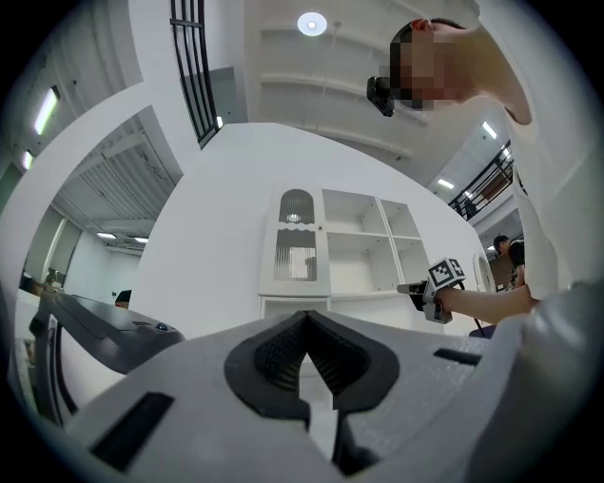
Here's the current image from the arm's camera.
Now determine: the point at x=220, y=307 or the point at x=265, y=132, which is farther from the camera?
The point at x=265, y=132, by depth.
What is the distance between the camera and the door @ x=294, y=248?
It's about 65.0 centimeters away.
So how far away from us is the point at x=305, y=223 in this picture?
71.6 centimeters or so.
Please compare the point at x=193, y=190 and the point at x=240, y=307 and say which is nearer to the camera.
Going with the point at x=240, y=307.
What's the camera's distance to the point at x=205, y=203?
102.5 centimeters from the camera.
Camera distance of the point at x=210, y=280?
Roughly 76.5 centimeters from the viewpoint.
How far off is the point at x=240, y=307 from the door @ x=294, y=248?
Somewhere around 46.0 centimeters.
